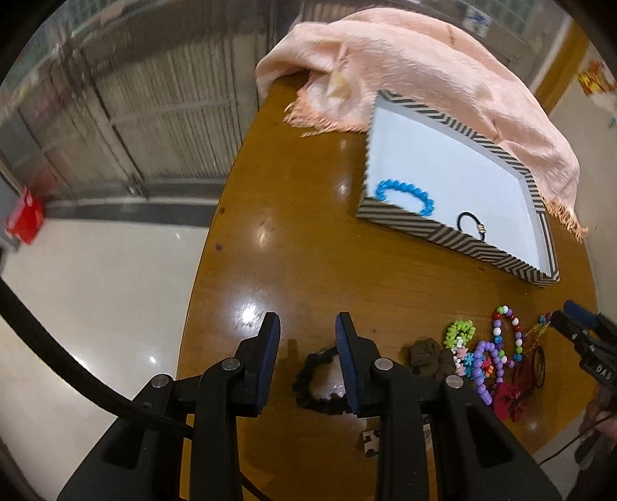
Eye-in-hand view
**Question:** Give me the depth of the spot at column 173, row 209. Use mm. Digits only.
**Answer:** 1126

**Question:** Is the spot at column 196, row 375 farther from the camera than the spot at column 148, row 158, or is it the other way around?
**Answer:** spot at column 148, row 158

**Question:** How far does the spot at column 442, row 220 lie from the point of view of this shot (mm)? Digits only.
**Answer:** 238

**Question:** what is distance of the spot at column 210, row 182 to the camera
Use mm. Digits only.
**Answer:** 1053

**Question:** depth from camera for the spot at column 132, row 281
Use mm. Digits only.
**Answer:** 963

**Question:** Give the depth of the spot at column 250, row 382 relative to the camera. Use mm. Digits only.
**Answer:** 73

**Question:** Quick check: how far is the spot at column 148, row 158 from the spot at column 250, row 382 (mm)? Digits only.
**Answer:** 1205

